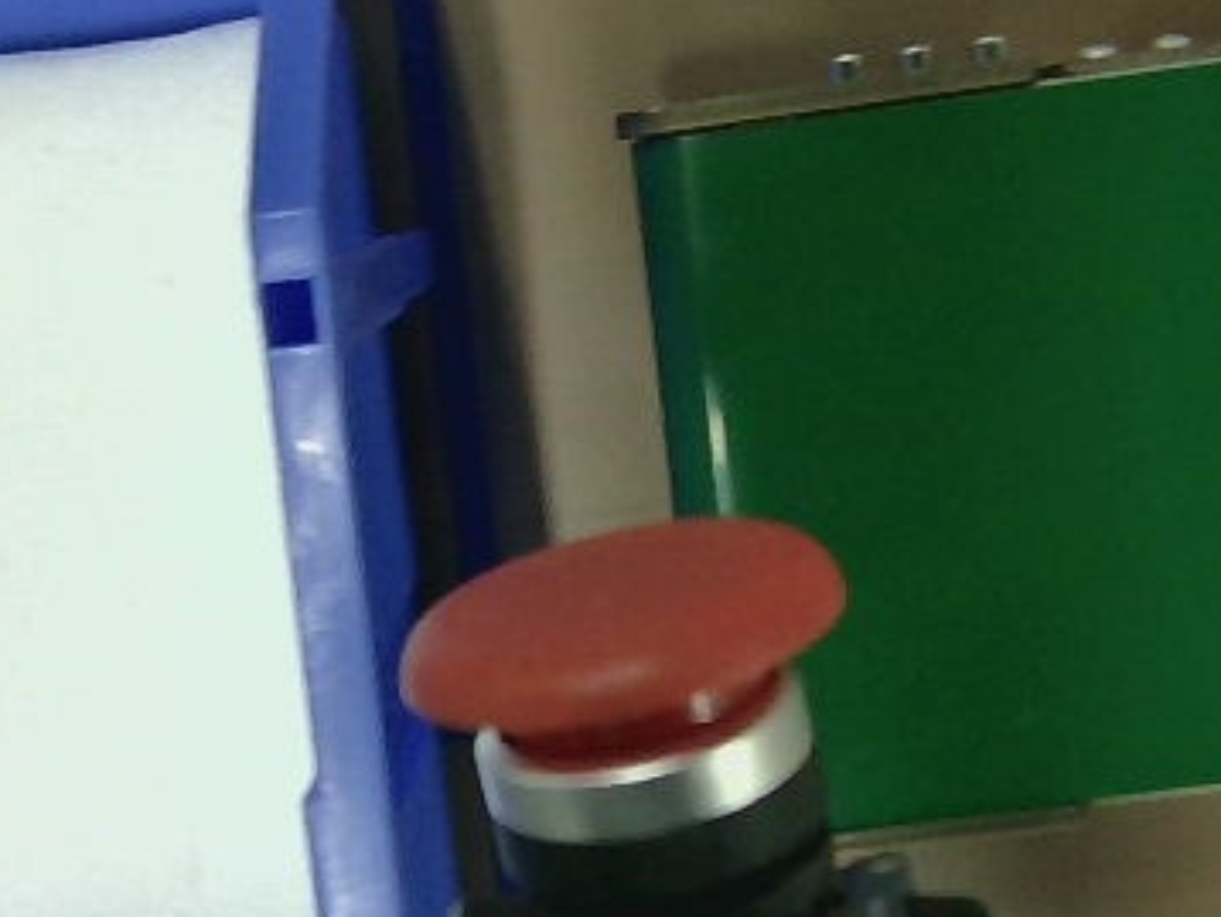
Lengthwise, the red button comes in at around 0.040 m.
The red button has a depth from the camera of 0.130 m.
